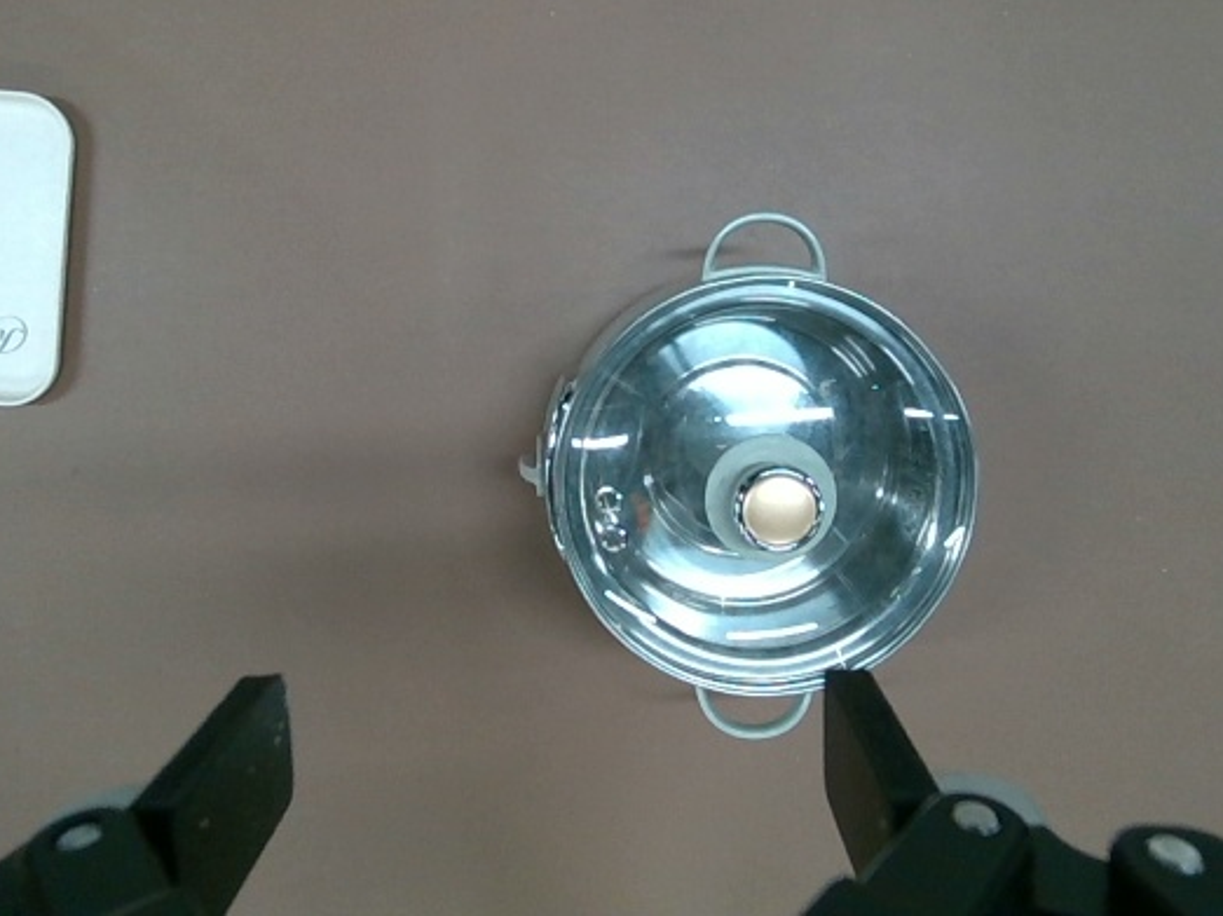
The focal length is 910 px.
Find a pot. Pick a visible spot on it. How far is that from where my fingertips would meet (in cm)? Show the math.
Where the fingertips would meet: pixel (557, 687), depth ≈ 16.4 cm
Pot: pixel (771, 481), depth ≈ 46.3 cm
Ahead = object depth - fingertip depth = 46.3 - 16.4 = 29.9 cm
Right of the fingertips ≈ 9.0 cm
Down from the fingertips ≈ 0.3 cm
Total distance = √(ahead² + right² + down²) = √(29.9² + 9.0² + 0.3²) = 31.2 cm
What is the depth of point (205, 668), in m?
0.656
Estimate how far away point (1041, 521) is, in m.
0.648
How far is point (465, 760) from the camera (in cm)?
65.9
